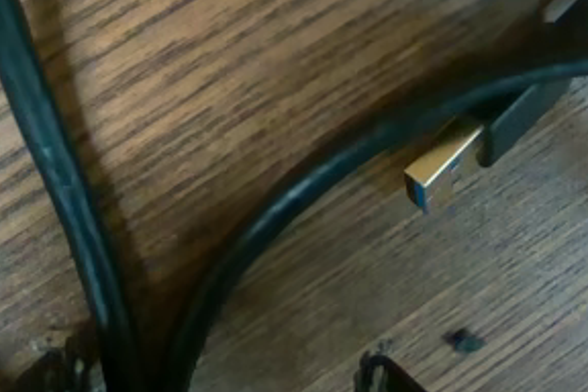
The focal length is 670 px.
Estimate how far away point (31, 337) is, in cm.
9.7
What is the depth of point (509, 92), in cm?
10.2
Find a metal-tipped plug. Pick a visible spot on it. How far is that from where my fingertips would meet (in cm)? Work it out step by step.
Where the fingertips would meet: at (221, 385), depth ≈ 9.5 cm
Metal-tipped plug: at (446, 162), depth ≈ 10.2 cm
Forward = object depth − fingertip depth = 10.2 − 9.5 = 0.7 cm
Right of the fingertips ≈ 3.4 cm
Down from the fingertips ≈ -3.2 cm
Distance = √(forward² + right² + down²) = √(0.7² + 3.4² + (-3.2)²) = 4.7 cm
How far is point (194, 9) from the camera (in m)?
0.095
